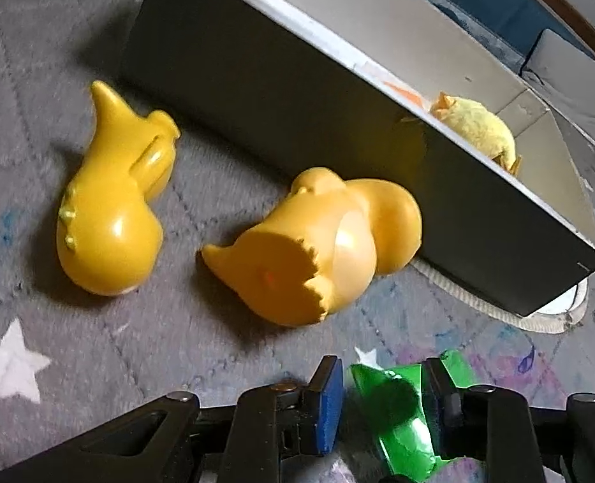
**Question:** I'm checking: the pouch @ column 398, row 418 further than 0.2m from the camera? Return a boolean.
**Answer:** false

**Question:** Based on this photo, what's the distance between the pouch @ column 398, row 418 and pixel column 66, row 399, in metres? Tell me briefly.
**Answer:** Around 0.108m.

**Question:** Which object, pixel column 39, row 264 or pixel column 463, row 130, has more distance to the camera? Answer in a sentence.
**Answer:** Pixel column 463, row 130 lies farther out.

